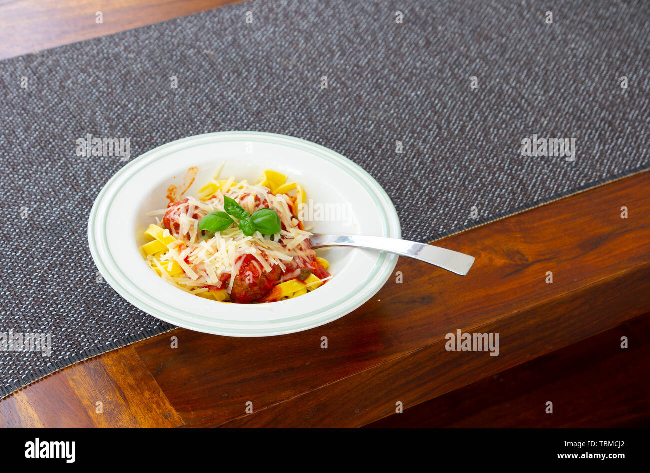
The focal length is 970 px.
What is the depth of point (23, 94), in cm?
100.6
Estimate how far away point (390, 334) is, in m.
0.79
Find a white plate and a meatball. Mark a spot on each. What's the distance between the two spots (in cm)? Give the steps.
White plate: at (244, 163), depth: about 85.4 cm
Meatball: at (253, 281), depth: about 76.0 cm
Gap across the image: about 10.1 cm
Depth gap = 85.4 - 76.0 = 9.4 cm
Straight-line distance = sqrt(gap across the image^2 + depth gap^2) = sqrt(10.1^2 + 9.4^2) = 13.8 cm
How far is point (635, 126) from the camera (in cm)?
101.9
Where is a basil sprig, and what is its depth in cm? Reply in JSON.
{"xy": [244, 218], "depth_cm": 78.0}
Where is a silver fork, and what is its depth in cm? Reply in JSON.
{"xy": [402, 249], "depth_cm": 76.2}
